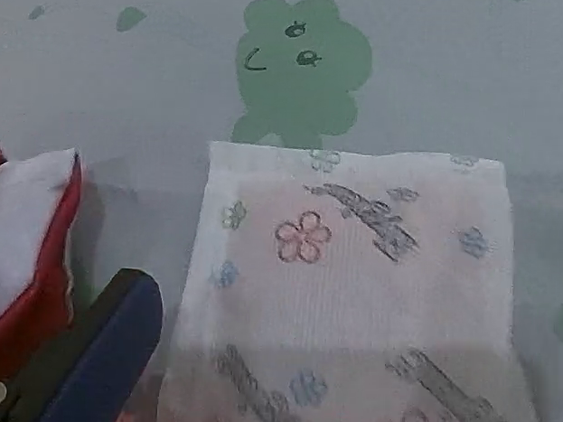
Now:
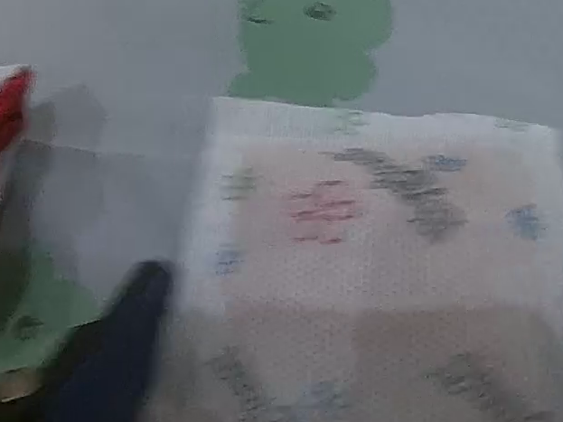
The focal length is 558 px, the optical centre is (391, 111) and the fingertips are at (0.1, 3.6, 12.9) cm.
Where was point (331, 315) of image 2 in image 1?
[310, 320]
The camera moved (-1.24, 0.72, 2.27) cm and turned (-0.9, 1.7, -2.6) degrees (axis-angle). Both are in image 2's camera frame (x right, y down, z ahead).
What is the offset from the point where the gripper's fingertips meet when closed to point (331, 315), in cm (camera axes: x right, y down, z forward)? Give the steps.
Same point in image 1: (310, 320)
Lens distortion: noticeable, but triangulation still works here
With the camera's turn undone = (310, 320) rotated by (0.9, -1.7, 2.6) degrees = (284, 307)
Parallax in x = 284 - 331 = -47 px
Pixels from centre = 284 - 391 = -107 px
Depth = (focal length * move right - pixels from centre * move ahead) / parallax = (558 * (-1.24) - (-107) * 2.27) / (-47) = (-691.92 - (-242.89)) / (-47) = -449.03 / (-47) = 9.6 cm
Right of the camera: about -1.1 cm
Down from the camera: about 3.7 cm
Offset = (right, down, depth) - fingertips = (-1.1, 3.7, 9.6) - (0.1, 3.6, 12.9) = (-1.2, 0.1, -3.3) cm
Between the fingers? maybe
